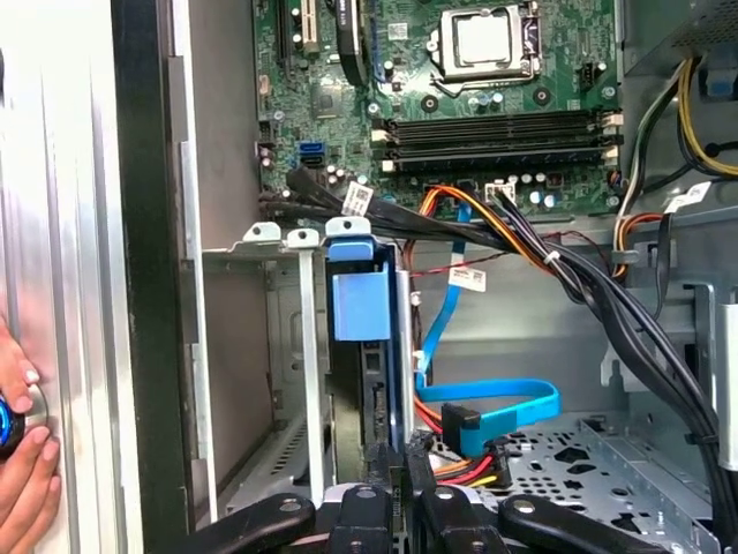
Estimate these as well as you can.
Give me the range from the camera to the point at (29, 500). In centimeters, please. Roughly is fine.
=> Approximately 34 cm
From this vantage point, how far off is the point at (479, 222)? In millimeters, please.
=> Approximately 267 mm
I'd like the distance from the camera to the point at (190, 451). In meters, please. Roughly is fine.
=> Approximately 0.17 m
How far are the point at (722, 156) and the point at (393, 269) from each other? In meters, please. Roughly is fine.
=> Approximately 0.27 m
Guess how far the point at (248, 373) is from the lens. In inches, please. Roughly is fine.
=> Approximately 11 in
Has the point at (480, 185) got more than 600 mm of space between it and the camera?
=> No
